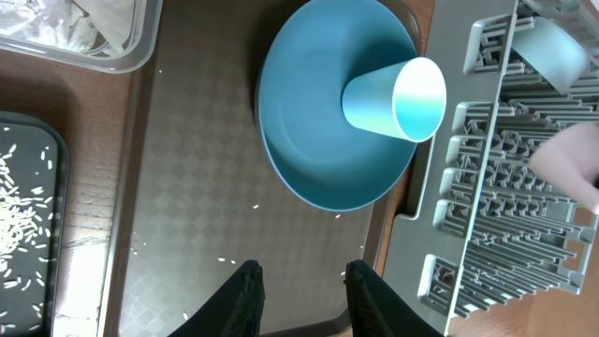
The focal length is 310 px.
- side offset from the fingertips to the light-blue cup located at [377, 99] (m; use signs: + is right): +0.069
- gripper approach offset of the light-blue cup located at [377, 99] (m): 0.204
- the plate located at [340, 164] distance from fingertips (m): 0.256
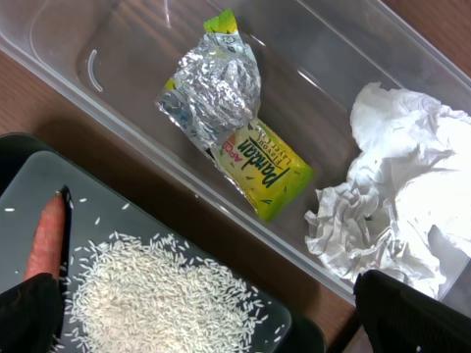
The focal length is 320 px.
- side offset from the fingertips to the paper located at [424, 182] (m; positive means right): +0.143
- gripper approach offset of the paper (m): 0.113
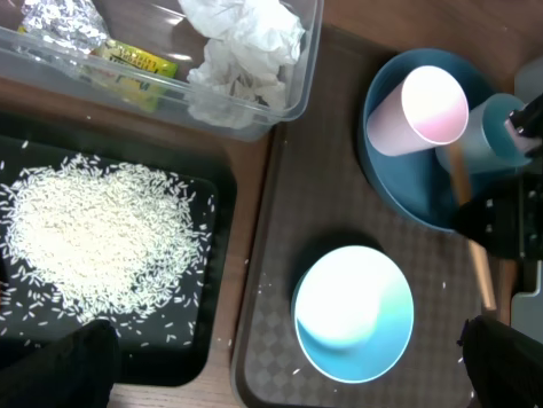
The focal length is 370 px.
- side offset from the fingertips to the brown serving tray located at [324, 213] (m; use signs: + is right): +0.038
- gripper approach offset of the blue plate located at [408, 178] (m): 0.323
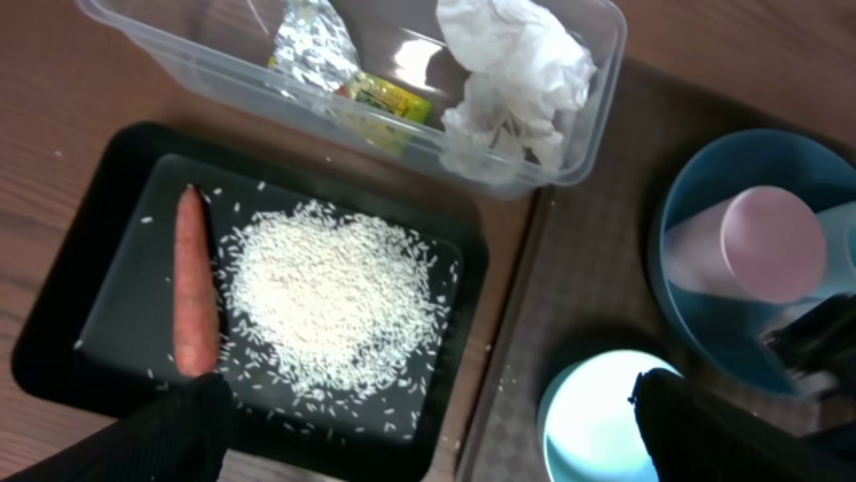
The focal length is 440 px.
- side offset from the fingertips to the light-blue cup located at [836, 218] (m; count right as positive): +0.280
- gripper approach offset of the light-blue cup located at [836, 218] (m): 0.204
